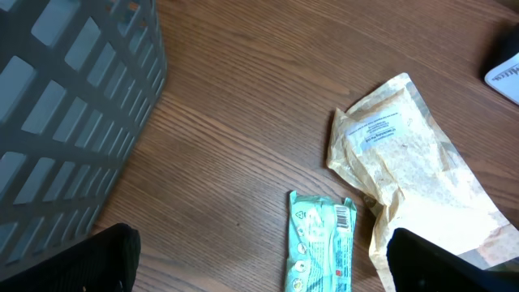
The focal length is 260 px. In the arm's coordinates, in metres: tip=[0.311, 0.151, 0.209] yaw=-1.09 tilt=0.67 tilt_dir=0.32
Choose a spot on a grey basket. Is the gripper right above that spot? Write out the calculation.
Grey basket: at (83, 57)
Spot straight below the gripper: (236, 213)
Gap right in the image ≈ -0.090 m
Gap up in the image ≈ 0.089 m
Image right, in the arm's axes = (cos(yaw), sin(yaw)) = (cos(-1.09), sin(-1.09)) = (0.462, -0.887)
Image up, in the arm's axes = (-sin(yaw), cos(yaw)) = (0.887, 0.462)
Move = gap right * image right + gap up * image up = -0.090 * (0.462, -0.887) + 0.089 * (0.887, 0.462) = (0.037, 0.121) m
Goal = tip + move = (0.311, 0.151) + (0.037, 0.121) = (0.348, 0.272) m
Distance to move = sqrt(0.037^2 + 0.121^2) = 0.127 m
Lined up (within 0.02 m)? 0.127 >= 0.02, so no
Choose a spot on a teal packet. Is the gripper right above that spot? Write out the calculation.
Teal packet: at (321, 224)
Spot straight below the gripper: (236, 213)
Gap right in the image ≈ 0.093 m
Gap up in the image ≈ -0.011 m
Image right, in the arm's axes = (cos(yaw), sin(yaw)) = (cos(-1.09), sin(-1.09)) = (0.462, -0.887)
Image up, in the arm's axes = (-sin(yaw), cos(yaw)) = (0.887, 0.462)
Move = gap right * image right + gap up * image up = 0.093 * (0.462, -0.887) + (-0.011) * (0.887, 0.462) = (0.033, -0.088) m
Goal = tip + move = (0.311, 0.151) + (0.033, -0.088) = (0.344, 0.063) m
Distance to move = sqrt(0.033^2 + (-0.088)^2) = 0.094 m
Lined up (within 0.02 m)? 0.094 >= 0.02, so no
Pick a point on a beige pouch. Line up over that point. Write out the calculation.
Beige pouch: at (393, 155)
Spot straight below the gripper: (236, 213)
Gap right in the image ≈ 0.169 m
Gap up in the image ≈ 0.064 m
Image right, in the arm's axes = (cos(yaw), sin(yaw)) = (cos(-1.09), sin(-1.09)) = (0.462, -0.887)
Image up, in the arm's axes = (-sin(yaw), cos(yaw)) = (0.887, 0.462)
Move = gap right * image right + gap up * image up = 0.169 * (0.462, -0.887) + 0.064 * (0.887, 0.462) = (0.135, -0.120) m
Goal = tip + move = (0.311, 0.151) + (0.135, -0.120) = (0.446, 0.031) m
Distance to move = sqrt(0.135^2 + (-0.120)^2) = 0.181 m
Lined up before the move (within 0.02 m)? 0.181 >= 0.02, so no
